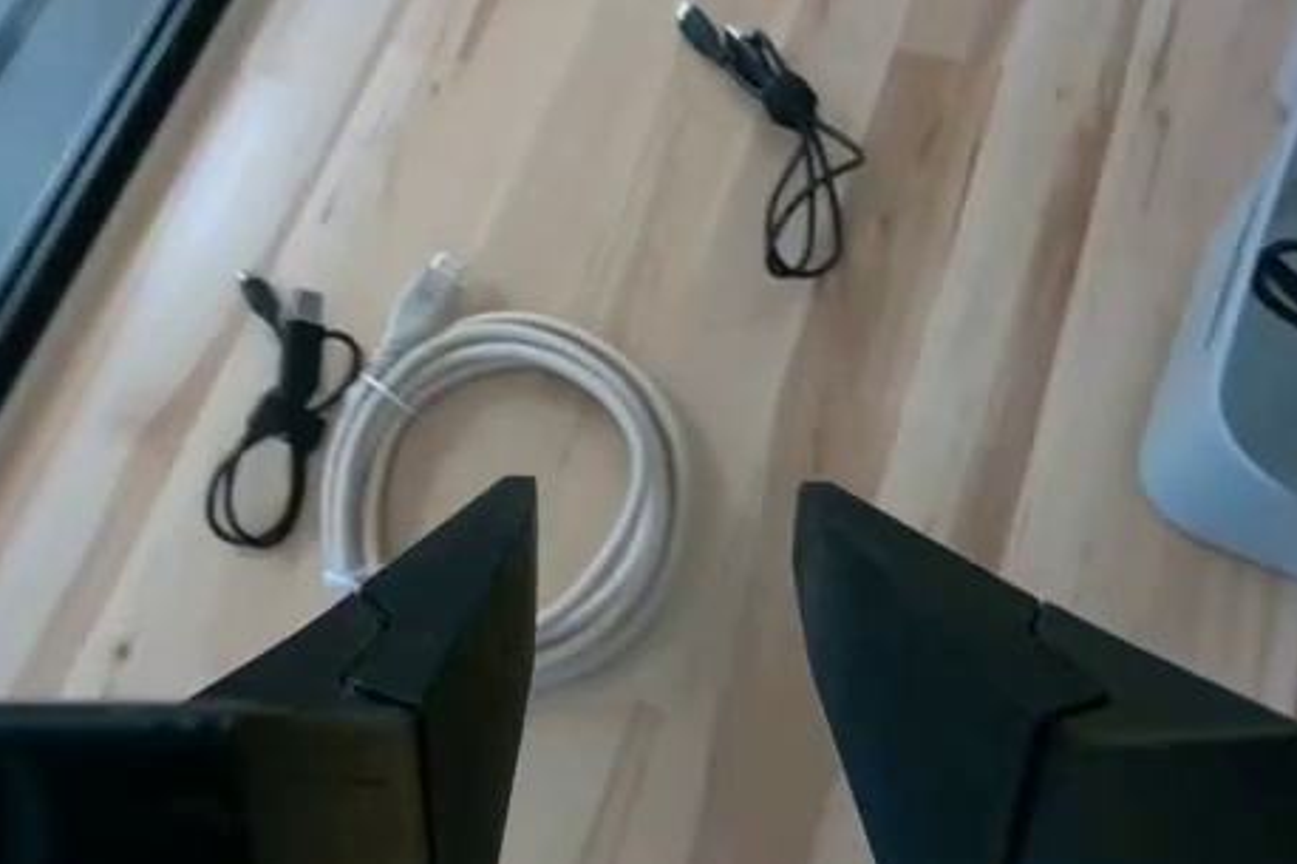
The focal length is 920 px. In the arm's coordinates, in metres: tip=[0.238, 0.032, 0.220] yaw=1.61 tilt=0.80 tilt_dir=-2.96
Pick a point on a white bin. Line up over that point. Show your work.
White bin: pixel (1270, 516)
Going straight down, the gripper lands at: (720, 718)
Error right in the picture: about 0.153 m
Error up in the picture: about 0.042 m
Picture right, in the arm's axes = (cos(yaw), sin(yaw)) = (cos(1.61), sin(1.61)) = (-0.039, 0.999)
Picture up, in the arm's axes = (-sin(yaw), cos(yaw)) = (-0.999, -0.039)
Move = error right * picture right + error up * picture up = 0.153 * (-0.039, 0.999) + 0.042 * (-0.999, -0.039) = (-0.048, 0.151) m
Goal = tip + move = (0.238, 0.032) + (-0.048, 0.151) = (0.190, 0.183) m
Length of the move = sqrt((-0.048)^2 + 0.151^2) = 0.158 m
Lined up before moving (within 0.02 m)? 0.158 >= 0.02, so no
